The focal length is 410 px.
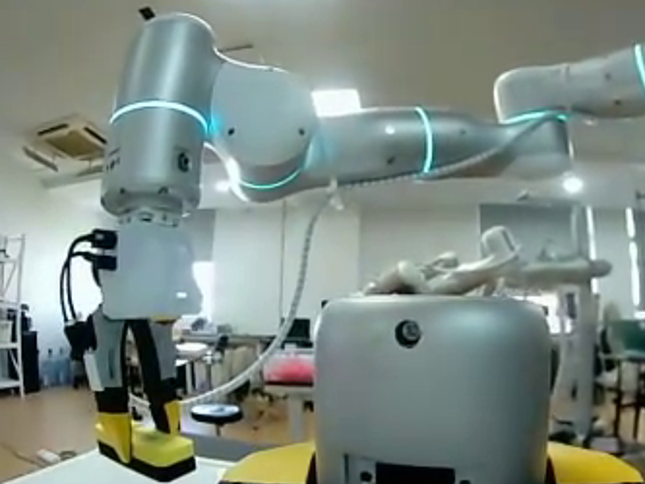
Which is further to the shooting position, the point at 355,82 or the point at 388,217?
the point at 388,217

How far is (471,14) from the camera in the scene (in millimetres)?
2014

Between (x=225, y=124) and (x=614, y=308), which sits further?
(x=614, y=308)

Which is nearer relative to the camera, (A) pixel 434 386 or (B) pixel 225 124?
(A) pixel 434 386

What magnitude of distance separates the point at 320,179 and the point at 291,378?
3.433ft

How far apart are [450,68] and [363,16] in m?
0.795

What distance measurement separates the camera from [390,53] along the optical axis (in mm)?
2498

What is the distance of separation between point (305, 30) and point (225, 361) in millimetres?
3088

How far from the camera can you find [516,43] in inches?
85.83

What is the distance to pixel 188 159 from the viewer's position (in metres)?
0.338

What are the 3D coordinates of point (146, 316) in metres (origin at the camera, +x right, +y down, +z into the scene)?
(-0.142, 0.054, 0.299)

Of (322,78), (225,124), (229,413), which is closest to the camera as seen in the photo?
(225,124)

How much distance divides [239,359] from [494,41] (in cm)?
339.5

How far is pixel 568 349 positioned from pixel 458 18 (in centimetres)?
198.2

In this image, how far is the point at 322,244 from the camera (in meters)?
5.014

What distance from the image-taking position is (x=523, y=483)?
6.6 centimetres

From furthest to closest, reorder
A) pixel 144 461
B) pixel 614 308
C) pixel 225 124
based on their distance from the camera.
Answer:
pixel 614 308 → pixel 225 124 → pixel 144 461

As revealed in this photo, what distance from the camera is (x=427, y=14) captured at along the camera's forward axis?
2.080 metres

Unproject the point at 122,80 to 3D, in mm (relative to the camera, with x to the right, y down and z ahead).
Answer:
(-200, -151, 339)

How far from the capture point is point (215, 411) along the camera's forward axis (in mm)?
2263

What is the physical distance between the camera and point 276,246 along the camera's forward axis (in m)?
5.058

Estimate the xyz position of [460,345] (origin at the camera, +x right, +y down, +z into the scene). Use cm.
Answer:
(2.5, 1.9, 7.1)

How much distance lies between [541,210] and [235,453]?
5.142 metres
